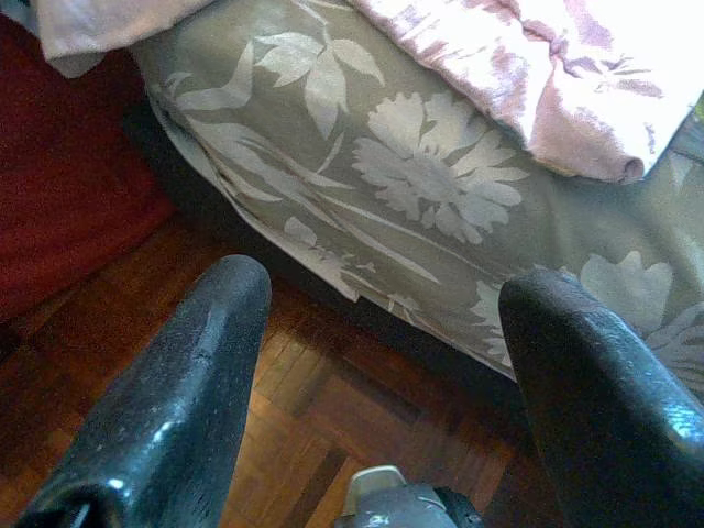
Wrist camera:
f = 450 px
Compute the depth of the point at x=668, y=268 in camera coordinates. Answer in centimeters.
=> about 24.0 cm
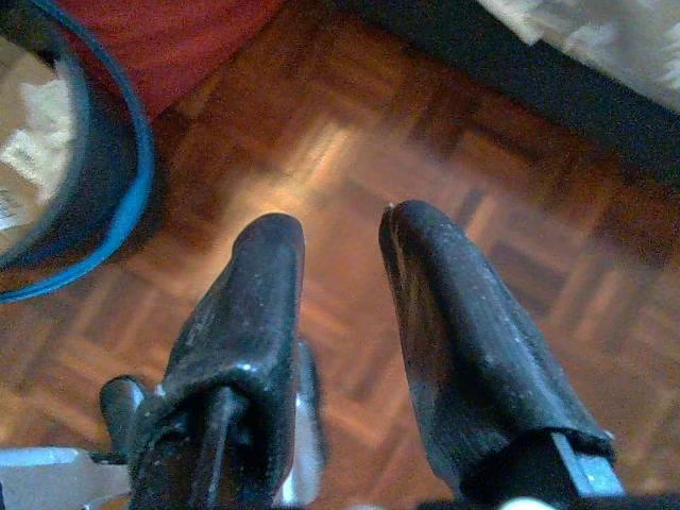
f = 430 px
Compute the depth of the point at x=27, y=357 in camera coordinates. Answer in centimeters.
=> about 68.4 cm
